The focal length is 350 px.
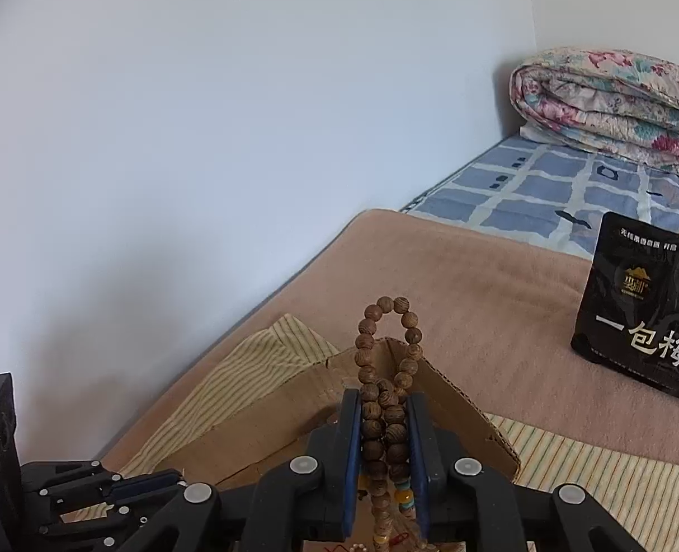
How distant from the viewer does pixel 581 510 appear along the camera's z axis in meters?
0.045

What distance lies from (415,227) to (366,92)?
0.247m

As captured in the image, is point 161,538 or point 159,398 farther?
point 159,398

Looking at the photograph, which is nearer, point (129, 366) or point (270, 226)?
point (129, 366)

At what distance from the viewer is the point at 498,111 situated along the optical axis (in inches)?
34.49

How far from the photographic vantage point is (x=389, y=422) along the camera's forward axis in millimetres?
107

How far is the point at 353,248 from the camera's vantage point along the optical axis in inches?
20.74

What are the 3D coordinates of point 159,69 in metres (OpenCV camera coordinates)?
(-0.210, -0.237, 0.300)

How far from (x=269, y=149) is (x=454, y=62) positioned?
0.534 m

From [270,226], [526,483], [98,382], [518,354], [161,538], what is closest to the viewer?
[161,538]

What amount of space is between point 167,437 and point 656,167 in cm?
119.9

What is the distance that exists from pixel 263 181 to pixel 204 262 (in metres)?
0.133

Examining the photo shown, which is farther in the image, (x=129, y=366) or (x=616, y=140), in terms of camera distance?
(x=616, y=140)

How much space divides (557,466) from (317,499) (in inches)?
9.83

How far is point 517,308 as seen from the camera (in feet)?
1.175

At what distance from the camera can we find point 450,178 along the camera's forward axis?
737mm

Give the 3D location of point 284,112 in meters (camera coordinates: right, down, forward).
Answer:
(-0.080, -0.227, 0.437)

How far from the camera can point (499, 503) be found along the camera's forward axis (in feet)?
0.174

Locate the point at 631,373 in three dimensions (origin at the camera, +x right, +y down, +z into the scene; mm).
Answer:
(284, 89, 236)

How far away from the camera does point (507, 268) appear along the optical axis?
1.354 ft

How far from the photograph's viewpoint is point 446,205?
62.6 centimetres

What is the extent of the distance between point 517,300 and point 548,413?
6.07 inches

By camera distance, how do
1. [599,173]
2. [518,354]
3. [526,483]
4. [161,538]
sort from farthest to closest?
[599,173] > [518,354] > [526,483] > [161,538]
